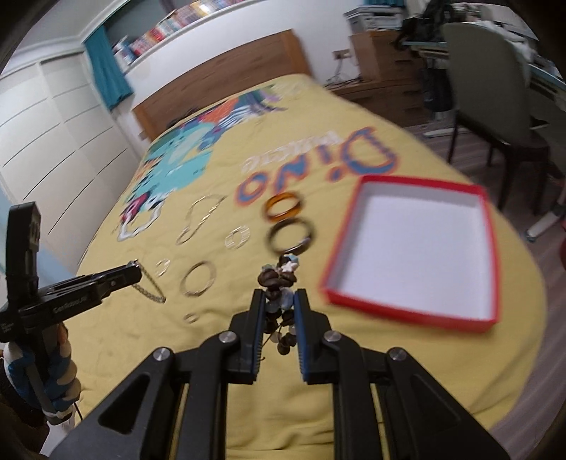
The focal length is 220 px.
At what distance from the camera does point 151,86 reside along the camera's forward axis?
133.5 cm

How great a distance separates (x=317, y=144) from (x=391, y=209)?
30.3 cm

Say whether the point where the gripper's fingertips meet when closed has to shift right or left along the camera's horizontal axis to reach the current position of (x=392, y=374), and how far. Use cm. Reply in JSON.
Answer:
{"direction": "right", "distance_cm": 3.7}

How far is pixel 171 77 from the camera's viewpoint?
131.1cm

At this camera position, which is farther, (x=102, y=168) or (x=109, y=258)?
(x=102, y=168)

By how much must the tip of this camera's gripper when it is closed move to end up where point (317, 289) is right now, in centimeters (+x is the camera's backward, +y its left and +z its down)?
(-13.5, -4.6, 2.7)

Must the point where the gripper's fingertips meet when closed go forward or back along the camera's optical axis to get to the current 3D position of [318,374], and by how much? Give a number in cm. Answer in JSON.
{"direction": "back", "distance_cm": 6.5}

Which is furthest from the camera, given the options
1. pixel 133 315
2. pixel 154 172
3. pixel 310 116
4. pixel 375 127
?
pixel 154 172

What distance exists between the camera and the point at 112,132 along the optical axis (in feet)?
4.69

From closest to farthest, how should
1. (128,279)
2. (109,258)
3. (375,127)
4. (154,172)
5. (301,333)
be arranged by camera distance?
(301,333) → (128,279) → (375,127) → (109,258) → (154,172)

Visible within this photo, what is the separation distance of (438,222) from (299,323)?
278 millimetres

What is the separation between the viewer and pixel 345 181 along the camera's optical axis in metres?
0.38

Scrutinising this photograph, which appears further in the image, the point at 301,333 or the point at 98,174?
the point at 98,174

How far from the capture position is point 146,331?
12.01 inches

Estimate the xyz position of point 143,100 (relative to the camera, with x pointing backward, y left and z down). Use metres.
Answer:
(-1.402, 1.263, -1.271)

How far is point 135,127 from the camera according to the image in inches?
62.50

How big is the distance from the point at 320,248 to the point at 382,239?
0.09 meters

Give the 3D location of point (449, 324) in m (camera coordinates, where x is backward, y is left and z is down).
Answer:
(-0.155, -0.169, 0.086)

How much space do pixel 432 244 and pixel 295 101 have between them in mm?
1072

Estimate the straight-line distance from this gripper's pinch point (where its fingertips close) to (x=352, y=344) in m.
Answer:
0.06

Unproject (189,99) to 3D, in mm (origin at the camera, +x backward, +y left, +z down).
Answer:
(-1462, 778, -1184)

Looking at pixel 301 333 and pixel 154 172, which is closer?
pixel 301 333

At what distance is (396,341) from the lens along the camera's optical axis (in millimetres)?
184

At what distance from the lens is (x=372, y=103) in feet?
4.27

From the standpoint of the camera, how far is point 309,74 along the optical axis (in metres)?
1.40

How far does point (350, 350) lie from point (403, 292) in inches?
7.56

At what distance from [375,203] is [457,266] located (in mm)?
165
